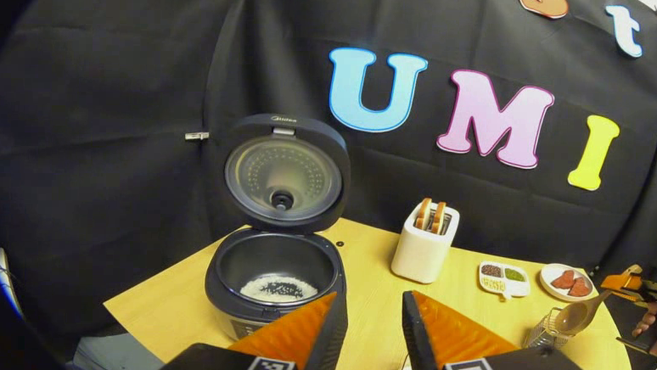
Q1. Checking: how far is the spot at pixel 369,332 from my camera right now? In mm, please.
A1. 458 millimeters

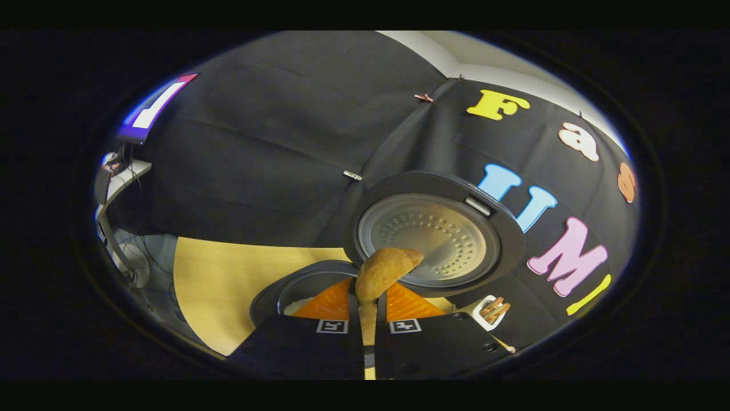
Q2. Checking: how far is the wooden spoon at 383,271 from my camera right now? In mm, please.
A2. 112 millimeters

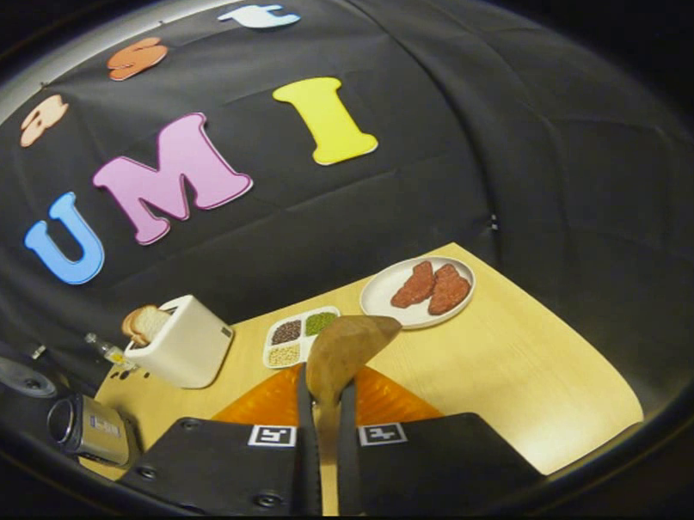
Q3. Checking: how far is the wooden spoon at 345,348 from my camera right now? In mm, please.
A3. 110 millimeters

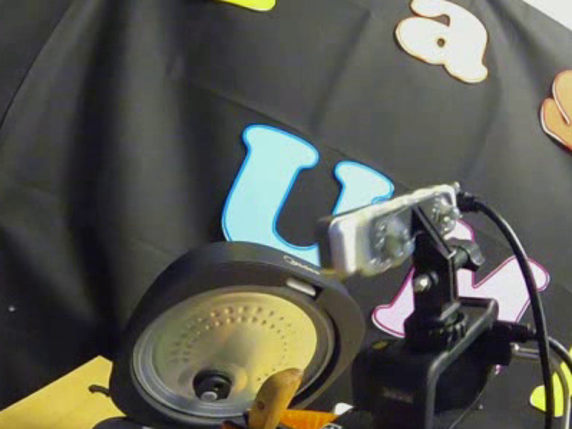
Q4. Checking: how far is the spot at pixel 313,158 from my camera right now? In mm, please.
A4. 972 millimeters

